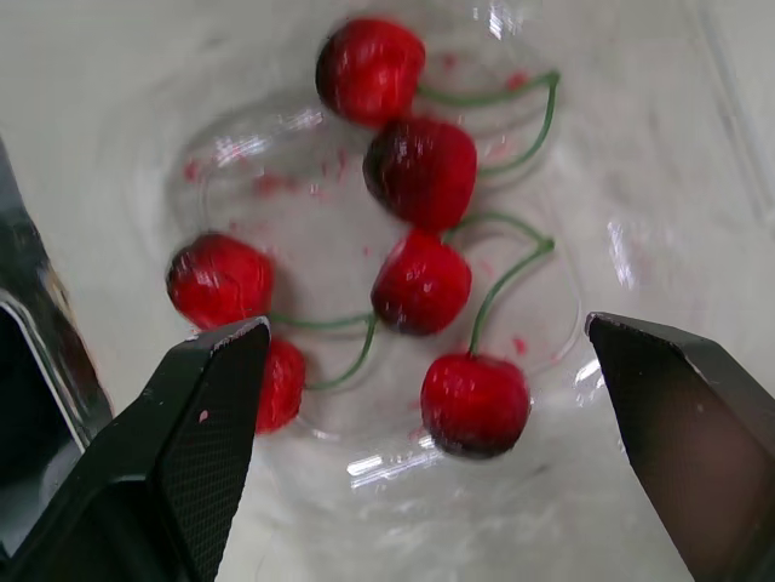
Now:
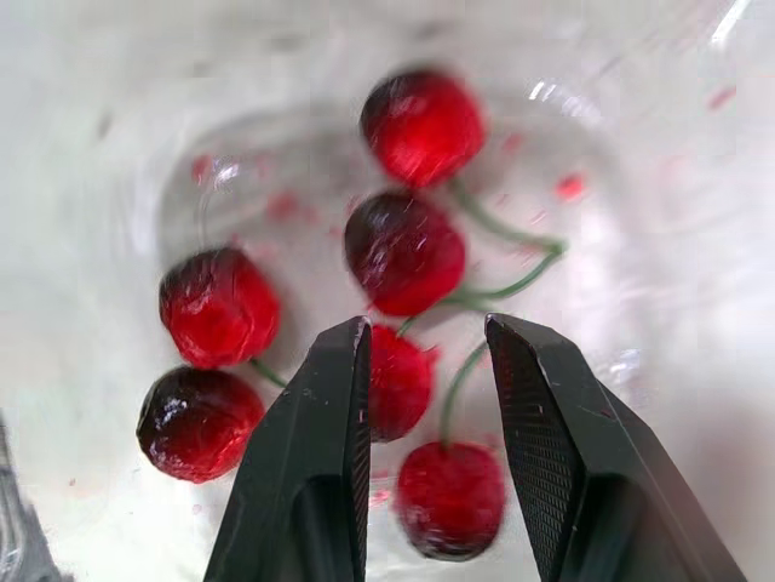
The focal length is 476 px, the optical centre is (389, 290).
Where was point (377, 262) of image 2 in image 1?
moved
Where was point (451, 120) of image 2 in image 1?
moved
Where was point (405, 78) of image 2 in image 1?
moved
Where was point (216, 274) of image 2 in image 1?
moved
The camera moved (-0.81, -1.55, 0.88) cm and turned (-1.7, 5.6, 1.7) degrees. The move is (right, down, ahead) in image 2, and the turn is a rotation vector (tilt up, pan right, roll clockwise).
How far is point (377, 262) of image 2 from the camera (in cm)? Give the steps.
Match in image 1: it moved, so can't triangulate
Estimated depth ≈ 11.4 cm
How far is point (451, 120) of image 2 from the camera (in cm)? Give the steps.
Match in image 1: it moved, so can't triangulate
Estimated depth ≈ 10.7 cm
